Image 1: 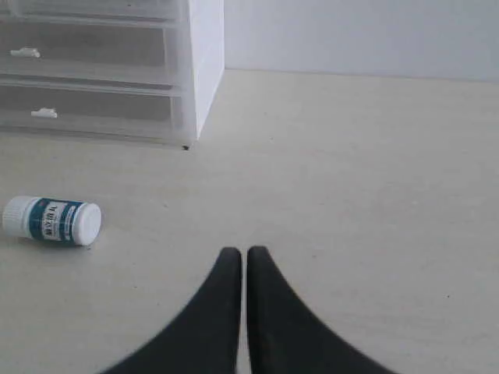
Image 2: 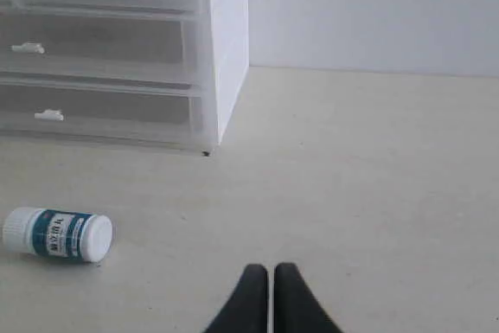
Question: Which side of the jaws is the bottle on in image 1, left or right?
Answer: left

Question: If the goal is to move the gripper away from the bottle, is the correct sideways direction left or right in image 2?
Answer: right

